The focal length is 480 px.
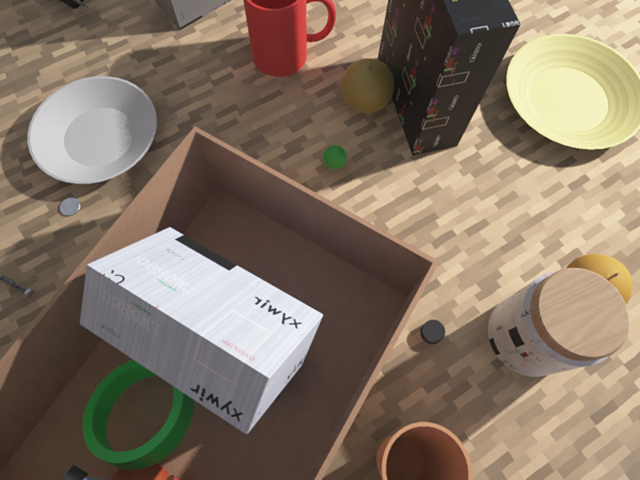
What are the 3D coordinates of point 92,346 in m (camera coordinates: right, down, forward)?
(-0.231, 0.108, 0.491)

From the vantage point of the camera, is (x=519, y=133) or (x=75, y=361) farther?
(x=519, y=133)

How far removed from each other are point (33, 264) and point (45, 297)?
1.67 inches

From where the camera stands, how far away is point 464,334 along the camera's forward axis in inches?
20.24

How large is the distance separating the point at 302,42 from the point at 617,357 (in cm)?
50.6

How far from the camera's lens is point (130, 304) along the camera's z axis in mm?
362

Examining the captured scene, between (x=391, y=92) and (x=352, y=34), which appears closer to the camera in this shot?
(x=391, y=92)

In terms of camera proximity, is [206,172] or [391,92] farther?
[391,92]

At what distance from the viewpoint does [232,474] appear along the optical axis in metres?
0.459

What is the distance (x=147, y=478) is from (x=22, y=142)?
1.399 ft

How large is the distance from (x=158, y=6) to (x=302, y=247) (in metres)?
0.410

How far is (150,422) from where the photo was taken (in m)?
0.474

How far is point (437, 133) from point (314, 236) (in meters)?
0.187

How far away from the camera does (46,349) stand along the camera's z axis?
42.0cm

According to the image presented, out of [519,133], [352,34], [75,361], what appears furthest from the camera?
[352,34]

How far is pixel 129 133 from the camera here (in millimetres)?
592

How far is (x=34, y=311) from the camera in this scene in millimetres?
515

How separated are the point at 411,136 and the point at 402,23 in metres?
0.125

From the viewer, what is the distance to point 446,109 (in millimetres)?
513

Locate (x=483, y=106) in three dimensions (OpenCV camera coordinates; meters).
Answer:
(0.210, -0.172, 0.621)

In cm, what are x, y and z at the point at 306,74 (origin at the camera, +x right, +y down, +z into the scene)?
(-1.7, -21.6, 63.3)

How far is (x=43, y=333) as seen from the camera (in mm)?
405

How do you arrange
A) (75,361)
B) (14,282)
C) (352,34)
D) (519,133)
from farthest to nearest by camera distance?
(352,34)
(519,133)
(14,282)
(75,361)
